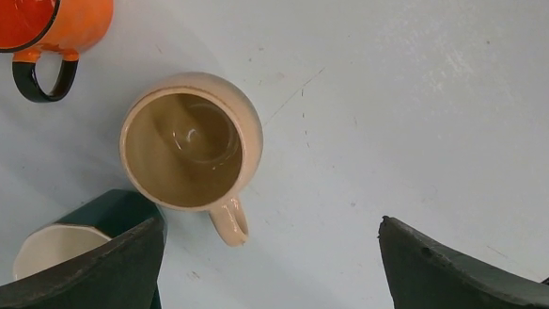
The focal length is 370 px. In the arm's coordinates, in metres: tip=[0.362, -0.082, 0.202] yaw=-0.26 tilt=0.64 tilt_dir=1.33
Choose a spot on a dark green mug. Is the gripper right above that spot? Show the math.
Dark green mug: at (115, 212)
Going straight down, the gripper lands at: (277, 151)
Error right in the image ≈ -0.117 m
Error up in the image ≈ -0.031 m
Image right, in the arm's axes = (cos(yaw), sin(yaw)) = (cos(-0.26), sin(-0.26)) = (0.966, -0.257)
Image up, in the arm's axes = (-sin(yaw), cos(yaw)) = (0.257, 0.966)
Move = error right · image right + error up · image up = -0.117 · (0.966, -0.257) + (-0.031) · (0.257, 0.966) = (-0.121, 0.000) m
Target = tip + move = (0.362, -0.082) + (-0.121, 0.000) = (0.241, -0.082) m
Length of the move = √((-0.121)² + 0.000²) = 0.121 m
Lined up (within 0.02 m)? 0.121 ≥ 0.02, so no
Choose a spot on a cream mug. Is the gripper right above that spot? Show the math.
Cream mug: at (192, 132)
Going straight down, the gripper lands at: (277, 151)
Error right in the image ≈ -0.074 m
Error up in the image ≈ 0.019 m
Image right, in the arm's axes = (cos(yaw), sin(yaw)) = (cos(-0.26), sin(-0.26)) = (0.966, -0.257)
Image up, in the arm's axes = (-sin(yaw), cos(yaw)) = (0.257, 0.966)
Move = error right · image right + error up · image up = -0.074 · (0.966, -0.257) + 0.019 · (0.257, 0.966) = (-0.067, 0.037) m
Target = tip + move = (0.362, -0.082) + (-0.067, 0.037) = (0.295, -0.045) m
Length of the move = √((-0.067)² + 0.037²) = 0.077 m
Lined up (within 0.02 m)? 0.077 ≥ 0.02, so no
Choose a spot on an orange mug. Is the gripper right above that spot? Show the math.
Orange mug: at (38, 2)
Going straight down, the gripper lands at: (277, 151)
Error right in the image ≈ -0.192 m
Error up in the image ≈ 0.124 m
Image right, in the arm's axes = (cos(yaw), sin(yaw)) = (cos(-0.26), sin(-0.26)) = (0.966, -0.257)
Image up, in the arm's axes = (-sin(yaw), cos(yaw)) = (0.257, 0.966)
Move = error right · image right + error up · image up = -0.192 · (0.966, -0.257) + 0.124 · (0.257, 0.966) = (-0.154, 0.169) m
Target = tip + move = (0.362, -0.082) + (-0.154, 0.169) = (0.208, 0.087) m
Length of the move = √((-0.154)² + 0.169²) = 0.229 m
Lined up (within 0.02 m)? 0.229 ≥ 0.02, so no
